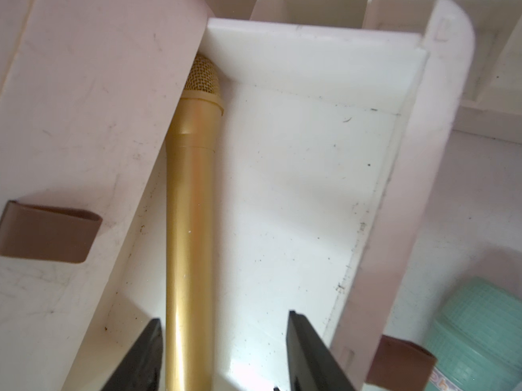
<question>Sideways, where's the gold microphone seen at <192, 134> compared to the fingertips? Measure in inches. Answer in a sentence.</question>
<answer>The arm's lateral step to align the jaws with the gold microphone seen at <192, 134> is 0.9 in left.</answer>
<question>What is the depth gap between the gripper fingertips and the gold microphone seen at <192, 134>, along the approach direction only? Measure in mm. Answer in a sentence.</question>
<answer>Along the gripper's pointing direction, the gold microphone seen at <192, 134> lies ahead of the fingertips by 113 mm.</answer>
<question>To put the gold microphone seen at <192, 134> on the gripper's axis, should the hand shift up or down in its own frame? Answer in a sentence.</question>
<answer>In the tool frame, pointing straight at the gold microphone seen at <192, 134> requires the gripper to move up.</answer>
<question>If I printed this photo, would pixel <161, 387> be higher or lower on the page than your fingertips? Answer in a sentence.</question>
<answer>Pixel <161, 387> is lower in the photo.</answer>
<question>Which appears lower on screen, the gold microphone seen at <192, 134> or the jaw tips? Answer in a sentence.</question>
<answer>The jaw tips are lower in the photo.</answer>
